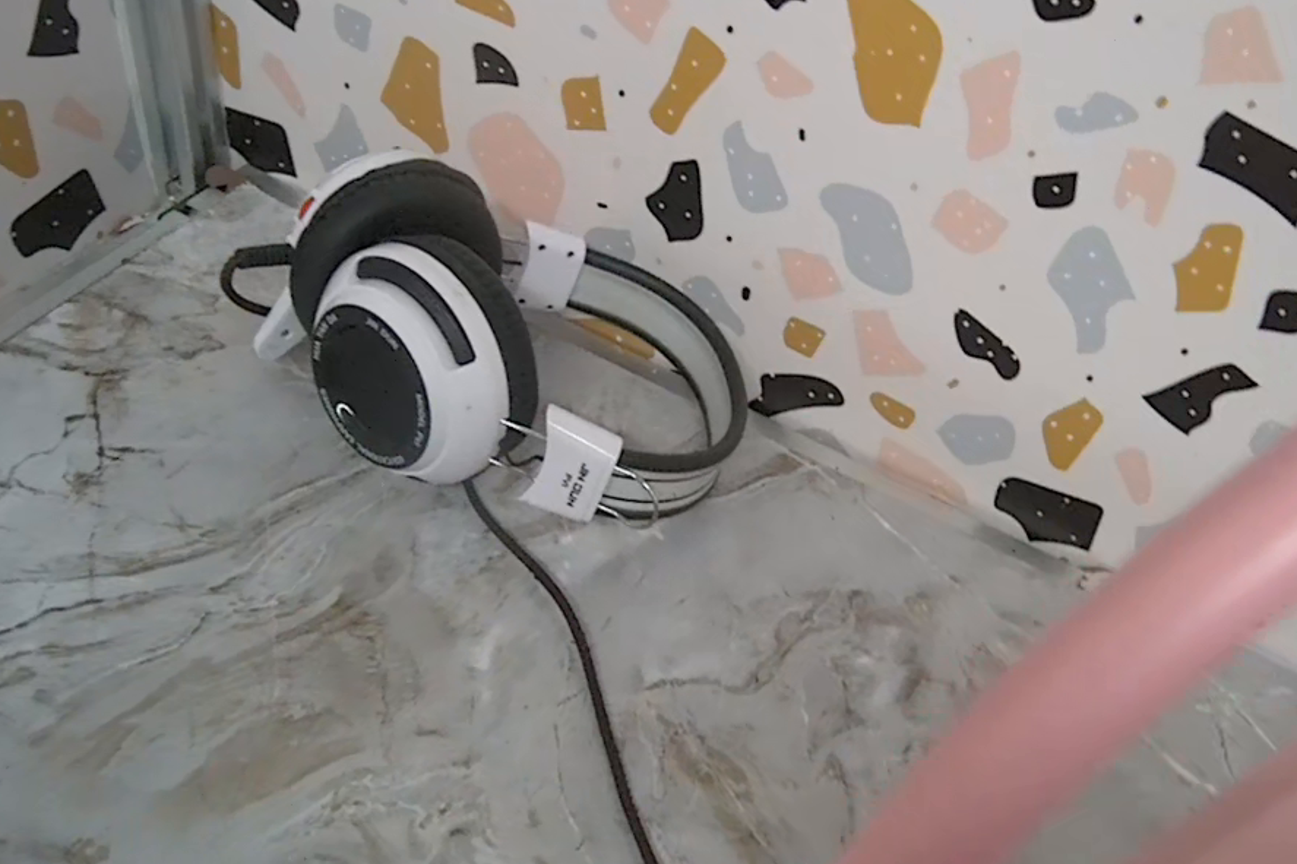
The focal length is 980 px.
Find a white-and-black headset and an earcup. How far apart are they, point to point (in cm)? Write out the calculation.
White-and-black headset: pixel (401, 306), depth ≈ 38.8 cm
Earcup: pixel (420, 196), depth ≈ 42.4 cm
Offset in the image plane ≈ 5.1 cm
Depth offset = 42.4 − 38.8 = 3.6 cm
Total distance = √(offset in the image plane² + depth offset²) = √(5.1² + 3.6²) = 6.2 cm
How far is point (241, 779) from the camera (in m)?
0.348
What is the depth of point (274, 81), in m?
0.551
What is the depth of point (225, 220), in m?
0.533
